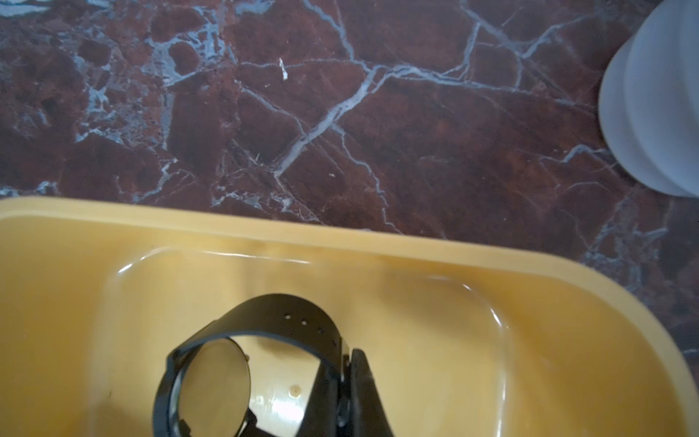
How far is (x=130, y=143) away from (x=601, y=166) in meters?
0.265

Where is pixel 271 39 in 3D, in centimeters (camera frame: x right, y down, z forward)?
(-4.0, -9.8, 14.3)

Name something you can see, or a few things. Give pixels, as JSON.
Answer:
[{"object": "black watch", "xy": [265, 333]}]

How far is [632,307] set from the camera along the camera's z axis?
0.068 metres

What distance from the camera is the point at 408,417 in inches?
5.02

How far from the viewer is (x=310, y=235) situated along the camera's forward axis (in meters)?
0.071

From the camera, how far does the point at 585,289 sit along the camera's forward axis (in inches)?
2.71

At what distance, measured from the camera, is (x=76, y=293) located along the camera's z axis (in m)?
0.120

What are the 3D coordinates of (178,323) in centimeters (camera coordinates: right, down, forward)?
(-8.8, 5.2, 13.3)

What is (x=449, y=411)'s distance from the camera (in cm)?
12.7

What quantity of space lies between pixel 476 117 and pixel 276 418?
0.186 m

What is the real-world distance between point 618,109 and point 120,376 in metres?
0.288

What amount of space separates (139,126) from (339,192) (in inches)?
4.82

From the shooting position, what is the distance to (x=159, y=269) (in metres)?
0.133

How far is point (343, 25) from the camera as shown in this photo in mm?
141
